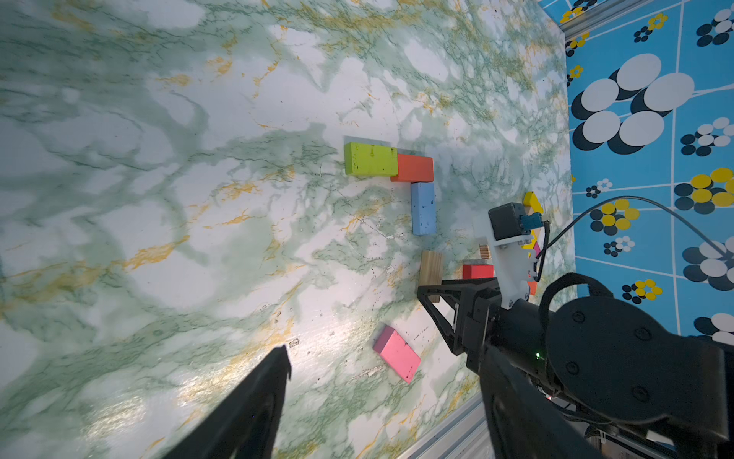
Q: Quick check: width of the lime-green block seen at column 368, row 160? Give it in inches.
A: About 1.2 in
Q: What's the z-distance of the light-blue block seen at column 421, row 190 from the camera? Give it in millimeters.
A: About 317 mm
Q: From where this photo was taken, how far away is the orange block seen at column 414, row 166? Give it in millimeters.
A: About 309 mm
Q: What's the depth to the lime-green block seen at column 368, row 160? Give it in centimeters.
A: About 26.9 cm
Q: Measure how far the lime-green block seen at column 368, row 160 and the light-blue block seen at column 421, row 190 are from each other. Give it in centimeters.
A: About 8.4 cm
